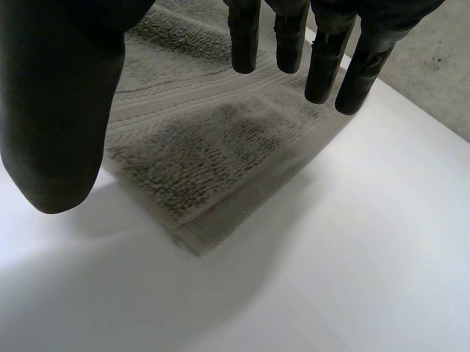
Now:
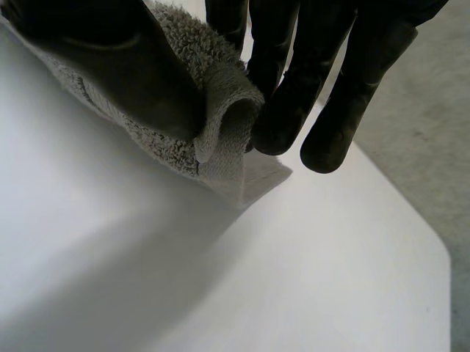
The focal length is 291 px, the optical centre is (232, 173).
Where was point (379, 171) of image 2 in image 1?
out of view
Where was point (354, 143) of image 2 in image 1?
[469, 144]
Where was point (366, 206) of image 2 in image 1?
out of view
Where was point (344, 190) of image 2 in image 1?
out of view
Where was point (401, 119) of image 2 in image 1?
out of view
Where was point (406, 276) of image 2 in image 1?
out of view
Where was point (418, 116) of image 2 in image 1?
out of view
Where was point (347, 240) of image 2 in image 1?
out of view
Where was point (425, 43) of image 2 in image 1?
out of view
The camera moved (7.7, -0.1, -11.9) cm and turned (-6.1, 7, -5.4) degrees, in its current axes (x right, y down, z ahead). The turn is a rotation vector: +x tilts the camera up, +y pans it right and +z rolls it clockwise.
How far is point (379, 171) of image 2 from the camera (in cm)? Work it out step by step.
Same point in image 1: out of view, so can't triangulate
Depth by eye ≈ 64.5 cm
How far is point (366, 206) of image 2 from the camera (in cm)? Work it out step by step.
Same point in image 1: out of view, so can't triangulate
Depth by eye ≈ 51.3 cm
